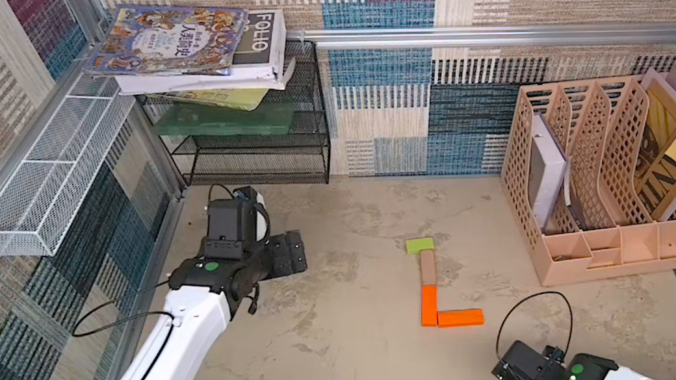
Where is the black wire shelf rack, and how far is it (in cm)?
(205, 160), 121.0 cm
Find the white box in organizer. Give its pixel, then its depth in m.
(546, 163), 0.959 m
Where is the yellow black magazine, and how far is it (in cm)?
(662, 168), 99.6 cm
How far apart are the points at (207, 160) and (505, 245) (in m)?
0.74
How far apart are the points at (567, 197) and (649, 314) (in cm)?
29.1
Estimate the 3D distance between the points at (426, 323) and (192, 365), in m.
0.53
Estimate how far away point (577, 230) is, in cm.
101.6
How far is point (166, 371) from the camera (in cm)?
47.2
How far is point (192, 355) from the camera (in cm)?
51.2
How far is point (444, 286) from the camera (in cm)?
103.1
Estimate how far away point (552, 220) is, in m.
1.12
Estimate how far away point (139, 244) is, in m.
1.10
